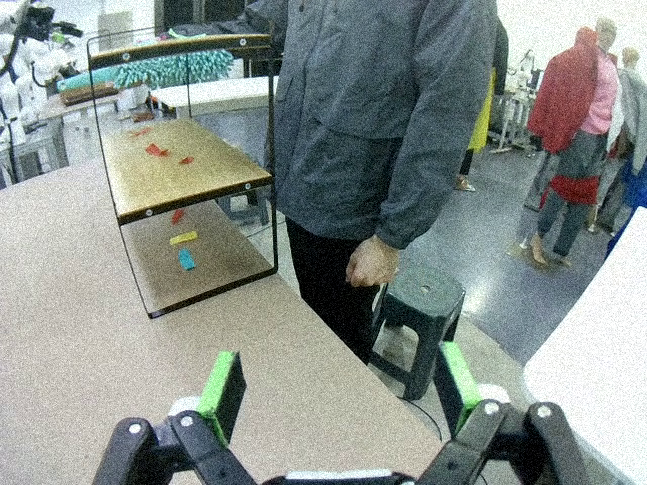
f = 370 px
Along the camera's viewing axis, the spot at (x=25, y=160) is 1.7 meters out.
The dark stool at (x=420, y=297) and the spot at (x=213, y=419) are 1.2 meters apart.
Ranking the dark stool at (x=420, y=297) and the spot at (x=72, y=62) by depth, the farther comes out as the spot at (x=72, y=62).
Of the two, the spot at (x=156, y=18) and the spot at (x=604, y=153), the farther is the spot at (x=156, y=18).
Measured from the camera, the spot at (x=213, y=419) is 0.1 meters away.
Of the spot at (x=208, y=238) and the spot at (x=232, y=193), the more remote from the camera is the spot at (x=208, y=238).
